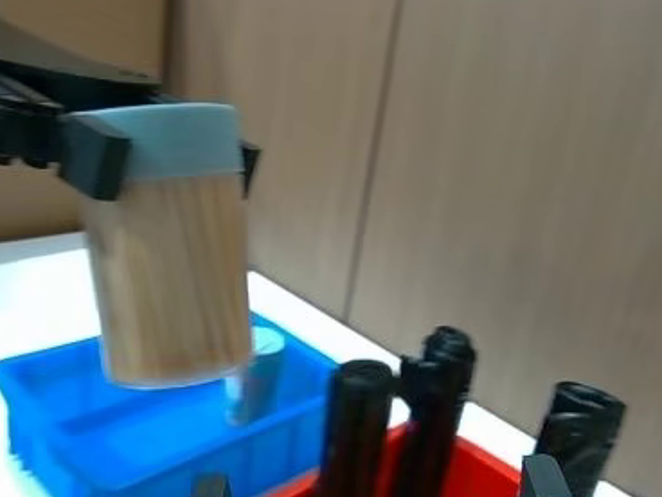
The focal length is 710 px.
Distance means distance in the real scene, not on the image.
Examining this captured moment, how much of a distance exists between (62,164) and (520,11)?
52.9 centimetres

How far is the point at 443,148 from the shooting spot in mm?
711

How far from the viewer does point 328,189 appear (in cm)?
83.5

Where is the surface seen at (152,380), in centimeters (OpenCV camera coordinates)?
(-5.2, 3.9, 20.9)

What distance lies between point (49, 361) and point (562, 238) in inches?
17.60

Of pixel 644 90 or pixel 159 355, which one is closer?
pixel 159 355

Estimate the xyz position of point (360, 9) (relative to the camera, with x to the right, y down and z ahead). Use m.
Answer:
(0.032, -0.254, 0.760)

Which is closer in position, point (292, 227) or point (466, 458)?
point (466, 458)

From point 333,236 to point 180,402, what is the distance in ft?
0.93

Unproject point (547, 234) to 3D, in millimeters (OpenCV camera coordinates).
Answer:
(199, -12, 643)

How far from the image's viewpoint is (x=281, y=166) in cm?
88.6

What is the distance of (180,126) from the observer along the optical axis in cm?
20.1

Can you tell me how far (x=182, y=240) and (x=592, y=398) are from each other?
33.1cm

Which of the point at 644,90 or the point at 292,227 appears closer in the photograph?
the point at 644,90

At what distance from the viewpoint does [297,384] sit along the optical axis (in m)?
0.65

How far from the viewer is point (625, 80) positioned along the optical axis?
57.2cm

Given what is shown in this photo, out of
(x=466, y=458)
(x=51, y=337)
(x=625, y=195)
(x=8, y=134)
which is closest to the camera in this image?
(x=8, y=134)

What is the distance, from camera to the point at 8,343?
0.70 m

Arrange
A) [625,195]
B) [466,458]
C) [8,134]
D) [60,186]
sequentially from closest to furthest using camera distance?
[8,134] < [466,458] < [625,195] < [60,186]

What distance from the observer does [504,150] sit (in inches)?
26.02

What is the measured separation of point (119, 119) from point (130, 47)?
0.83 m

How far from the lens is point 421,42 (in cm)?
71.1

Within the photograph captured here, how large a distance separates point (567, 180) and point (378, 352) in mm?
296
